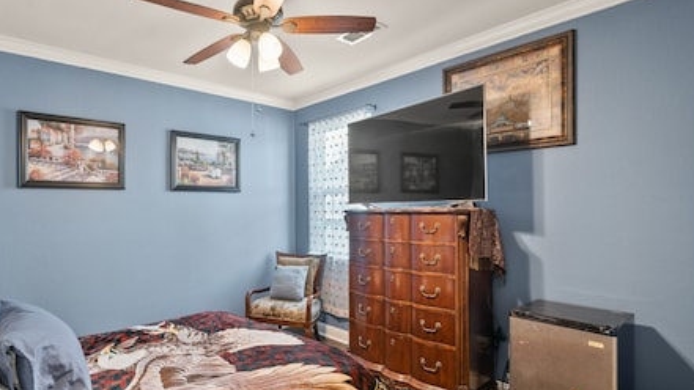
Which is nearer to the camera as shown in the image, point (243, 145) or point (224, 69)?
point (224, 69)

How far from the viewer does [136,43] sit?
118 inches

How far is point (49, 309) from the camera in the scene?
9.31ft

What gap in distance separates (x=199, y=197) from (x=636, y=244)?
11.3ft

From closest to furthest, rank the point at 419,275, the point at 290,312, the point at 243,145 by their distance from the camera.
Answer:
the point at 419,275 → the point at 290,312 → the point at 243,145

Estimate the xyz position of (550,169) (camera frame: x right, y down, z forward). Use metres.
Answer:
(1.35, -0.16, 2.97)

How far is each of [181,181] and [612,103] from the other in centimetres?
342

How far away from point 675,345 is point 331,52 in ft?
9.81

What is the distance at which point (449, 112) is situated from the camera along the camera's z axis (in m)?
2.96

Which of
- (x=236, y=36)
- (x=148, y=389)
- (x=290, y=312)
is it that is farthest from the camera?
(x=290, y=312)

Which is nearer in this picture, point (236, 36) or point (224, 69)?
point (236, 36)

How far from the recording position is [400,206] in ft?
12.1

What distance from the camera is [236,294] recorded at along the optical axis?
162 inches

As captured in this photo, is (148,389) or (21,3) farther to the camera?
(21,3)

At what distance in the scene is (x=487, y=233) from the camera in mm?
2918

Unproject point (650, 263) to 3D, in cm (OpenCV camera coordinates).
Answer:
(173, 41, 258)

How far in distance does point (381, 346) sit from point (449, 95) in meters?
1.94

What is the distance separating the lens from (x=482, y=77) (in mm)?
3290

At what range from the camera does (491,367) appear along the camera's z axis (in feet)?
9.86

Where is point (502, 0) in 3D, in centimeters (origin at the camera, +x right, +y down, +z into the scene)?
(95, -121, 280)

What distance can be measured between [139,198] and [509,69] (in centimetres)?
321

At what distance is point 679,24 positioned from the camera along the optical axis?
2.59 m

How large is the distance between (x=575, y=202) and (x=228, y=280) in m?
3.10
